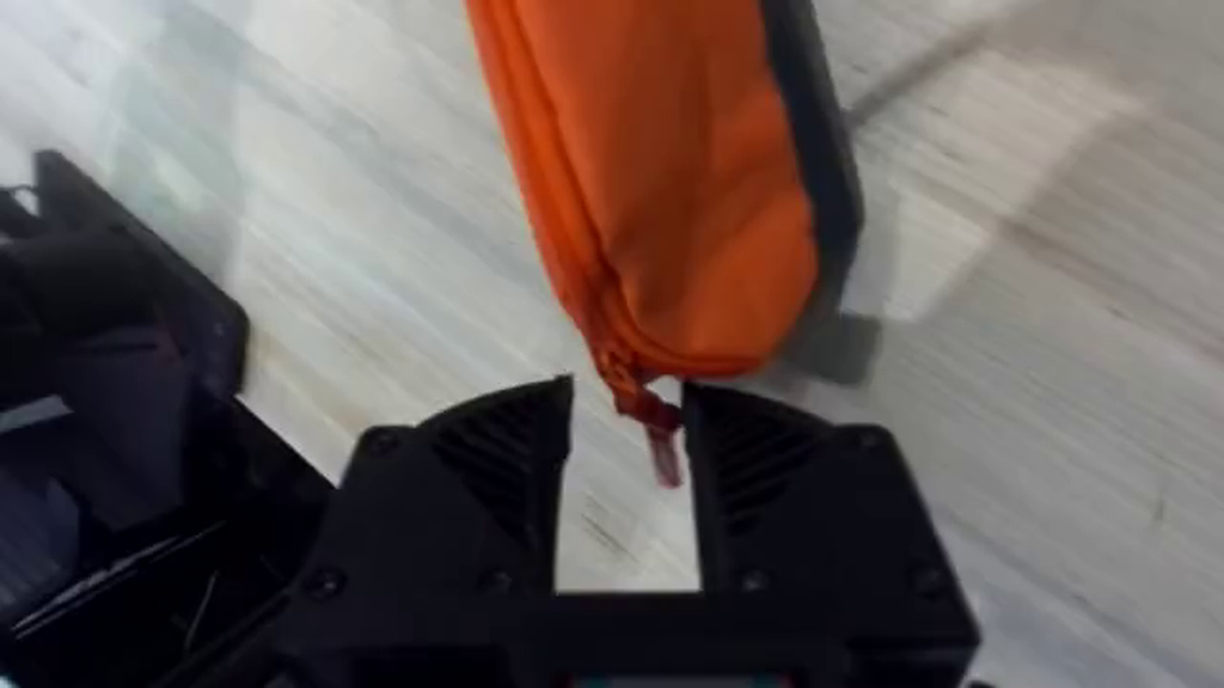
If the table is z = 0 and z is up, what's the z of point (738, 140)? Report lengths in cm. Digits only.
4.5
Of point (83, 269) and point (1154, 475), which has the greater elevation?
point (83, 269)
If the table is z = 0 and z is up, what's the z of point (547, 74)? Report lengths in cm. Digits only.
9.4
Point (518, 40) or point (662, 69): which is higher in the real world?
point (518, 40)
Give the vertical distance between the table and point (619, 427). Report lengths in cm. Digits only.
0.0
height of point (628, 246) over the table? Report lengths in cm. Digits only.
8.5
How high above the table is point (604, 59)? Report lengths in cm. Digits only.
8.4
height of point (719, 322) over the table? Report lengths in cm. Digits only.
6.0
